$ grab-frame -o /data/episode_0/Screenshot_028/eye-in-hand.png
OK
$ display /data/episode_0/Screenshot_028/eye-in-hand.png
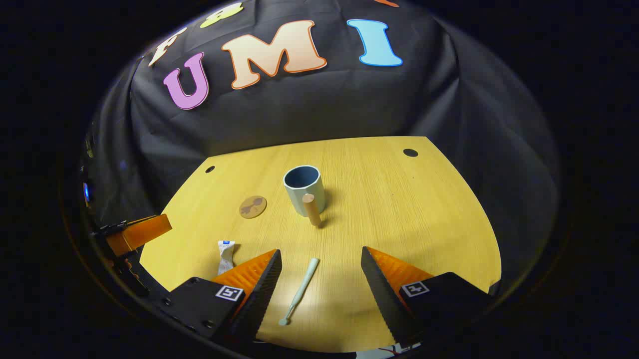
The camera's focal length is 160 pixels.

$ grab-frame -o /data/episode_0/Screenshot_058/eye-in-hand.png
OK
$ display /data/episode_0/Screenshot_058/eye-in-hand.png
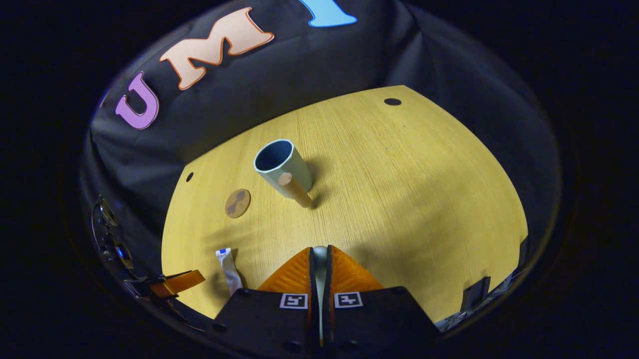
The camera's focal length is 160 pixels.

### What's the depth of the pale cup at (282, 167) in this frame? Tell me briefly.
23.3 centimeters or so.

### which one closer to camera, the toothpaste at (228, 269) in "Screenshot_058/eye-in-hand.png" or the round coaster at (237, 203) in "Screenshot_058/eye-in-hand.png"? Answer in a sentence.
The toothpaste is the nearer one.

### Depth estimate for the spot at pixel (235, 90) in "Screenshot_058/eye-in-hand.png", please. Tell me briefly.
Looks like 40.2 centimeters.

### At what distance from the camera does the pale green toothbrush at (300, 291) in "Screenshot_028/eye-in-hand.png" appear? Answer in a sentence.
The camera is 21.7 centimeters from the pale green toothbrush at (300, 291) in "Screenshot_028/eye-in-hand.png".

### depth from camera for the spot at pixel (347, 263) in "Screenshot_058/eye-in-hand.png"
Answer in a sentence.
I'd estimate 11.0 centimeters.

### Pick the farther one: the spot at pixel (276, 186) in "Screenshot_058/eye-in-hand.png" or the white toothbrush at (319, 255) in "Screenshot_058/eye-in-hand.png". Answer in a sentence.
The spot at pixel (276, 186) in "Screenshot_058/eye-in-hand.png", it's more distant.

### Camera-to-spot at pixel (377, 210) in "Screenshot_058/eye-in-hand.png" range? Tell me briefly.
Close to 24.2 centimeters.

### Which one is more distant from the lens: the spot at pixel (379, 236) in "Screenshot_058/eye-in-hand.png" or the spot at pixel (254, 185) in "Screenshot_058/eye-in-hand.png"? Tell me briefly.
The spot at pixel (254, 185) in "Screenshot_058/eye-in-hand.png", I'd say.

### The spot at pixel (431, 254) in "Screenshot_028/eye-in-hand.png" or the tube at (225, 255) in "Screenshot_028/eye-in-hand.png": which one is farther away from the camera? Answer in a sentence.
It's the tube at (225, 255) in "Screenshot_028/eye-in-hand.png".

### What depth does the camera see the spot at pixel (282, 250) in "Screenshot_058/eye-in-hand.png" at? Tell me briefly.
25.7 centimeters or so.

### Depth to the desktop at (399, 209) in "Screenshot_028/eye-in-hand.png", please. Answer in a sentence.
The desktop at (399, 209) in "Screenshot_028/eye-in-hand.png" sits about 31.7 centimeters away.

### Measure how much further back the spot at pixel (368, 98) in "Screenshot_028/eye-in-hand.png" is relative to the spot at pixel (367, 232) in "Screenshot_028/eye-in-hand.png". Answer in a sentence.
I'd say 19.4 centimeters.

